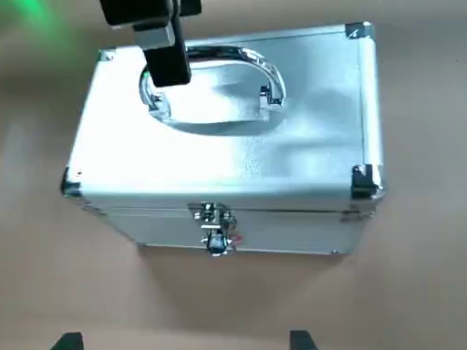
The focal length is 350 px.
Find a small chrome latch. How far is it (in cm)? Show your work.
Position in the image: (214, 218)
Endpoints: (204, 231), (235, 219)
Apparent size = sqrt((235 - 204)^2 + (231 - 219)^2) = 33 px
True size: about 2.8 cm
Depth = focal length * true size / apparent size = 350 * 2.8 / 33 = 29.7 cm
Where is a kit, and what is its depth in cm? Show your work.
Position in the image: (257, 155)
Endpoints: (71, 157), (380, 136)
Apparent size = sqrt((380 - 71)^2 + (157 - 136)^2) = 310 px
True size: about 24.0 cm
Depth = focal length * true size / apparent size = 350 * 24.0 / 310 = 27.1 cm
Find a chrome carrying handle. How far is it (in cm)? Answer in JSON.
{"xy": [274, 93], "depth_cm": 25.8}
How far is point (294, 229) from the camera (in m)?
0.30
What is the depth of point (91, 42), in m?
0.59
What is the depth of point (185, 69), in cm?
22.3
